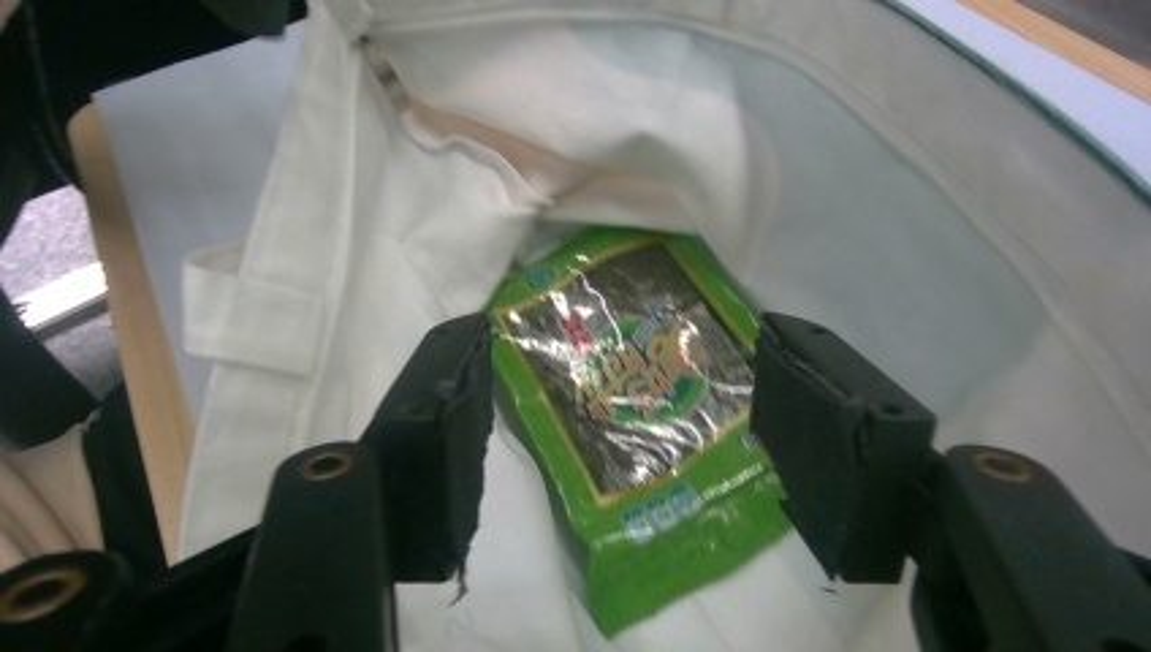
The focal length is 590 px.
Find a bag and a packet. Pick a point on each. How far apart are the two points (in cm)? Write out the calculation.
Bag: pixel (772, 129), depth ≈ 20.6 cm
Packet: pixel (625, 319), depth ≈ 24.9 cm
Offset in the image plane ≈ 8.2 cm
Depth offset = 24.9 - 20.6 = 4.3 cm
Straight-line distance = √(offset in the image plane² + depth offset²) = √(8.2² + 4.3²) = 9.3 cm
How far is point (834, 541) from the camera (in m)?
0.08
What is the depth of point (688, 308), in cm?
24.9
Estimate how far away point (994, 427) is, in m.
0.18
